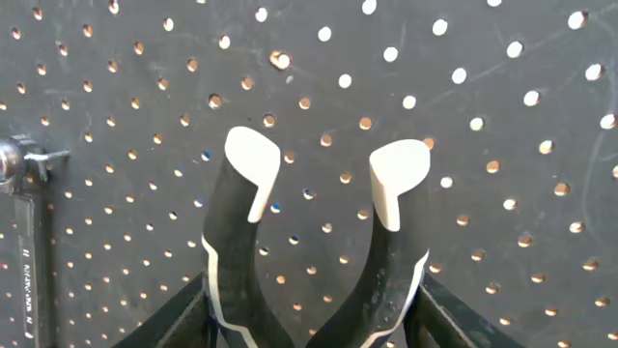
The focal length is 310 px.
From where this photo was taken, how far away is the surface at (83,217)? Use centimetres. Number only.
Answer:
17.9
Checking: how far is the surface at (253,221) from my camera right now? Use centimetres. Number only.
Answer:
7.4
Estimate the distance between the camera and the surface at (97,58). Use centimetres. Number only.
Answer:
14.4
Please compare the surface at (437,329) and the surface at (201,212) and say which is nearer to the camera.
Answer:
surface at (437,329)
